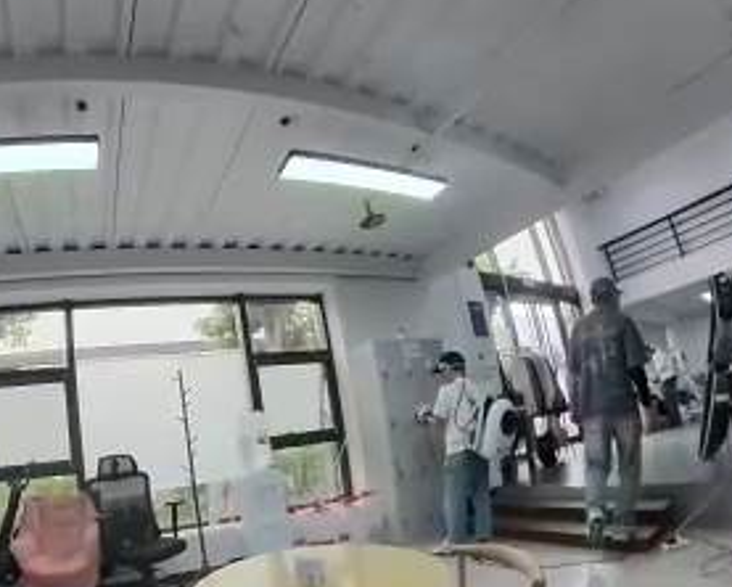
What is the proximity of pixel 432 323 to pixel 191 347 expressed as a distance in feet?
9.095

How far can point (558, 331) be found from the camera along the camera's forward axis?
5934mm

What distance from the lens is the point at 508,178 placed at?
12.235 ft

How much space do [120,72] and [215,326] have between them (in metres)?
2.600

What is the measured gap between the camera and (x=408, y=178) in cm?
275.5

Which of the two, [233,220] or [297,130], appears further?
[233,220]

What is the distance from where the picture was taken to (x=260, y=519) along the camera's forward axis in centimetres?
262.4

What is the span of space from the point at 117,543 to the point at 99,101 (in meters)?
2.959

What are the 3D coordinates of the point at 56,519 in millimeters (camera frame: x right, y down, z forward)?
(-2149, 1597, 1935)

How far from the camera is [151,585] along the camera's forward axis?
191.5 centimetres

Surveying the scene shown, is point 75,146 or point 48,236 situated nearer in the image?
point 75,146

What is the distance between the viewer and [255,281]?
151.23 inches

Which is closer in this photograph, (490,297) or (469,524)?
(469,524)

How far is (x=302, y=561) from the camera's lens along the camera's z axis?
0.738 m

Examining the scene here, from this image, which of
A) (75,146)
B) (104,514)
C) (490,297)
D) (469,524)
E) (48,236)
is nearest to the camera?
(75,146)

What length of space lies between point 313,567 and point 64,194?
9.068 feet

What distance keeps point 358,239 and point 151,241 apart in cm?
201.1

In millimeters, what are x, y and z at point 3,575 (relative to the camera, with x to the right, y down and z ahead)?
(-2067, 1656, 1280)

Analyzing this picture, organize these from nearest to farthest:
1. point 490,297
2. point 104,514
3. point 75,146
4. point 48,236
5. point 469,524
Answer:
point 75,146 < point 104,514 < point 48,236 < point 469,524 < point 490,297

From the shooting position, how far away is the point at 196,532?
2.619 metres

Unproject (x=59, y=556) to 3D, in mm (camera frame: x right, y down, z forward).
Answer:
(-1950, 1740, 1701)

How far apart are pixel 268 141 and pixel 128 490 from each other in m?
2.730

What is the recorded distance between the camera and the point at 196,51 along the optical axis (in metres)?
1.808
